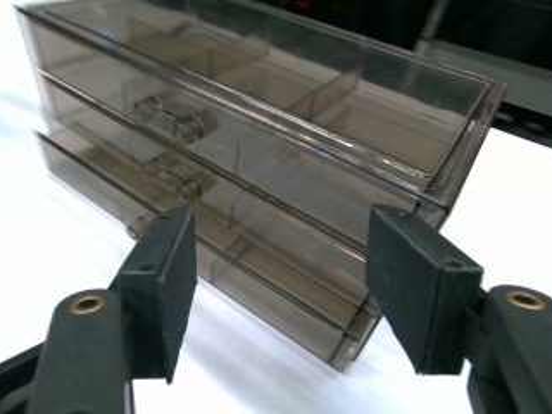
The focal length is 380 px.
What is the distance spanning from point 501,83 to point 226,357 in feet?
0.658

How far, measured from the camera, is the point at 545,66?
167.7 centimetres

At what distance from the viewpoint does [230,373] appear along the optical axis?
173mm

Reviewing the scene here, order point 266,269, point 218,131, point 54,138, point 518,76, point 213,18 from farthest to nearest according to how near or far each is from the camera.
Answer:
point 518,76
point 213,18
point 54,138
point 266,269
point 218,131

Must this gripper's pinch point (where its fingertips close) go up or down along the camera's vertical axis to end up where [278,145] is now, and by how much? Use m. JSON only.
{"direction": "up", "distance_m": 0.030}

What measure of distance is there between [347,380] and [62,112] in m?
0.220

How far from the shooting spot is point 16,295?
0.601 ft

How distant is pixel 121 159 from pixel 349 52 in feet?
0.508

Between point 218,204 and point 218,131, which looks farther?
point 218,204

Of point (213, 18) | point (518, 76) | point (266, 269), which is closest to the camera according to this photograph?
point (266, 269)

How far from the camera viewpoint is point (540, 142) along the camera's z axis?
6.084 ft

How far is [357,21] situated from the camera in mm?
1563

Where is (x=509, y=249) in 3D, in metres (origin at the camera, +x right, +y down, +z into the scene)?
(0.159, 0.029, 0.265)

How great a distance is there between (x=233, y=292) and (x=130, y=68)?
123mm

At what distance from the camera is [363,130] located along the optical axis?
249 millimetres

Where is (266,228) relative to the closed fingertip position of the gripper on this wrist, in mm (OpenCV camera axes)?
(-6, 3, 60)

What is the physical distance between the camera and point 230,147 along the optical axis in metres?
0.159

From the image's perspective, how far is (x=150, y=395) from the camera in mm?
160

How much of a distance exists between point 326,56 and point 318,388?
0.646ft

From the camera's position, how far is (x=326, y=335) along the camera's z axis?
179 millimetres

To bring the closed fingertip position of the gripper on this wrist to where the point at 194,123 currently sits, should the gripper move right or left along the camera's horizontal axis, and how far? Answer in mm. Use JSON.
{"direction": "left", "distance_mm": 37}

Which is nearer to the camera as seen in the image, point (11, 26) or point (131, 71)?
point (131, 71)

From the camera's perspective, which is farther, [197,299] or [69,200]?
[69,200]

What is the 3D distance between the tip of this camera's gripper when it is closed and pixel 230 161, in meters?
0.061

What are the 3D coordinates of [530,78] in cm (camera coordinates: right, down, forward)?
(97.1, -49.3, 149.3)

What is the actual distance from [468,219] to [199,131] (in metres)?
0.215

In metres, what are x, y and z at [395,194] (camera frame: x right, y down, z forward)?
(0.037, -0.004, 0.119)
